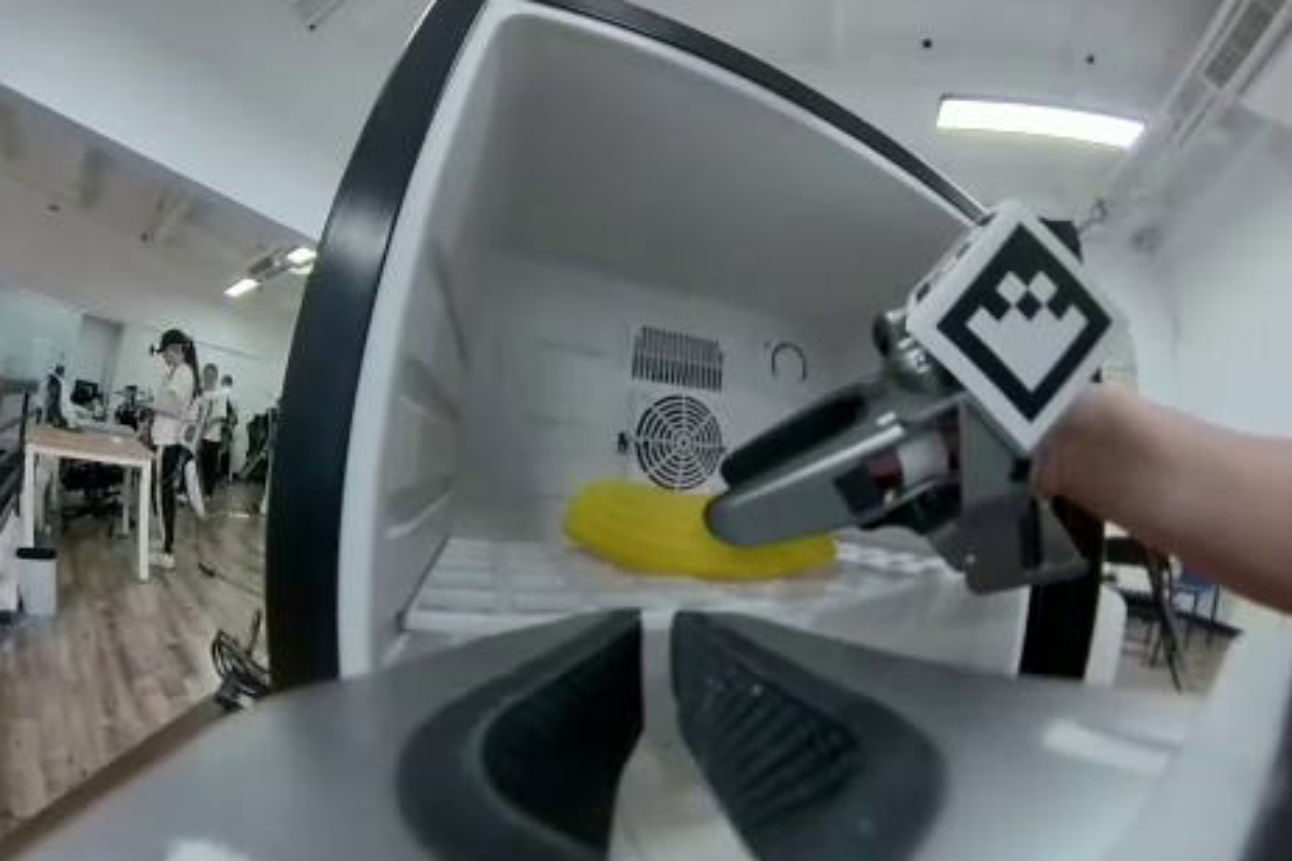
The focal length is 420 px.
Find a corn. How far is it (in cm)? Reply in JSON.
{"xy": [664, 532], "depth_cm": 22.8}
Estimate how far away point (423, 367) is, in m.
0.138
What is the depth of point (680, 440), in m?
0.363
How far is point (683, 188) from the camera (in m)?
0.240
